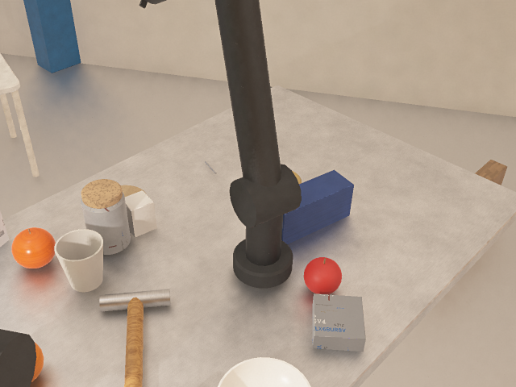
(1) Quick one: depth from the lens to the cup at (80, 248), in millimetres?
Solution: That's 1003 millimetres.
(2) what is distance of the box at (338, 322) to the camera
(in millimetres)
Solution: Its depth is about 909 millimetres.
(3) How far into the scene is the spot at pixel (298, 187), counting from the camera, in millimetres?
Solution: Approximately 927 millimetres.
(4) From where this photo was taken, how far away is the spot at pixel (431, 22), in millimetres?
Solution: 3004 millimetres from the camera.
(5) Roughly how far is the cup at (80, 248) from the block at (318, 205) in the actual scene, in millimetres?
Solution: About 424 millimetres, straight-line.
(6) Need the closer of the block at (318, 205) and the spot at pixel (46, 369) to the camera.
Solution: the spot at pixel (46, 369)
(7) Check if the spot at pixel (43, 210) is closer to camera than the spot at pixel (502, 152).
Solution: yes
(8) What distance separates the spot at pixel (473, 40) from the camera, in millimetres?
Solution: 3013 millimetres, roughly.
